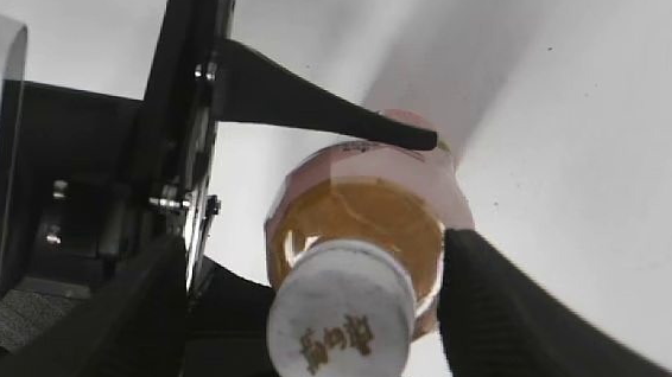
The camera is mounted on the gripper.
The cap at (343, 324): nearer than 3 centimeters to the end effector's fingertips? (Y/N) Y
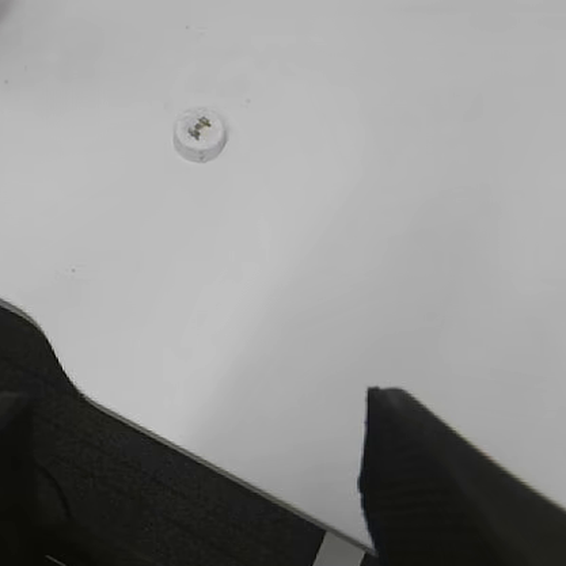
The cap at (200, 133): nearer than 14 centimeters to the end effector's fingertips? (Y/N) N
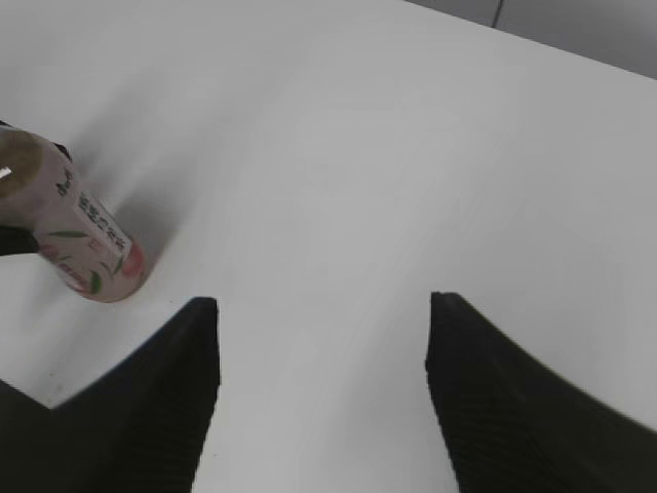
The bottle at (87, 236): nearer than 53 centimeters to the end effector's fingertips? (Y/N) Y
